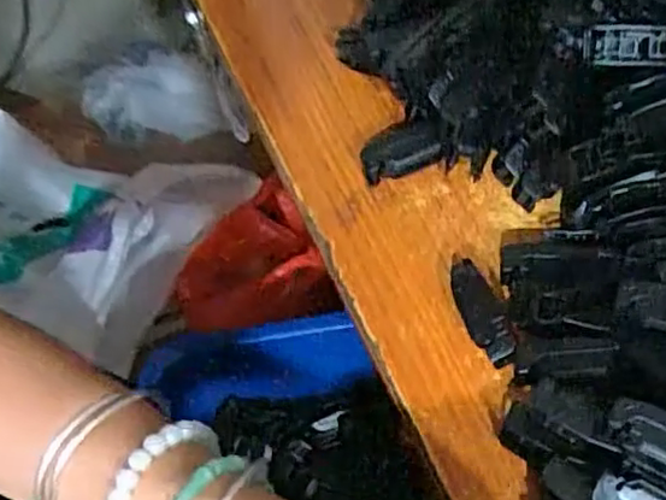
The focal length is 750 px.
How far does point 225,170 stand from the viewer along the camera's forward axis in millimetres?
993

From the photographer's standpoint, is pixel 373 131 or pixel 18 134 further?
pixel 18 134

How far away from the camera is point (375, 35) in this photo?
39.4cm

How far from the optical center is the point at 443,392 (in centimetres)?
31.8

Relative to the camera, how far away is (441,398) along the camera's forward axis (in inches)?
12.47

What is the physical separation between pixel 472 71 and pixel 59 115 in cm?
101.1

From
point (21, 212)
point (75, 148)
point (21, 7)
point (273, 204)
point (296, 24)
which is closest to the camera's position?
point (296, 24)

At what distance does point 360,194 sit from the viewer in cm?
37.7

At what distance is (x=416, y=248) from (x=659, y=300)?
11.5cm

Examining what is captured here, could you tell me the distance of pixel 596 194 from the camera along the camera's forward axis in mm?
326

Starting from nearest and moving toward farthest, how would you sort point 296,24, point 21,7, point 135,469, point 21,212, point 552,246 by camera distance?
point 135,469 < point 552,246 < point 296,24 < point 21,212 < point 21,7

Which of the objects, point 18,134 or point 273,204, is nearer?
point 273,204

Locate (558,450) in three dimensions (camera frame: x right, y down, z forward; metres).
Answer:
(0.089, 0.079, 0.280)

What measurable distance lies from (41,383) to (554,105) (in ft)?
0.799

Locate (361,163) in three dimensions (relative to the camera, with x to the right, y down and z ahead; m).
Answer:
(0.017, -0.042, 0.381)

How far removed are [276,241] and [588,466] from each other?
682 mm

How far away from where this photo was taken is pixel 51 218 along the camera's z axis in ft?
3.468

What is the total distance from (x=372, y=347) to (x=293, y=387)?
433 millimetres

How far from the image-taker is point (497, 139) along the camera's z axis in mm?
357

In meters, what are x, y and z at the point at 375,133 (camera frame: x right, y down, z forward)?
(0.024, -0.057, 0.385)

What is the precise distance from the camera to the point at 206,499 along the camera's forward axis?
273 millimetres

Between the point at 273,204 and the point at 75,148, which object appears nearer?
the point at 273,204

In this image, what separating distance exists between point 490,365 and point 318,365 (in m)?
0.411
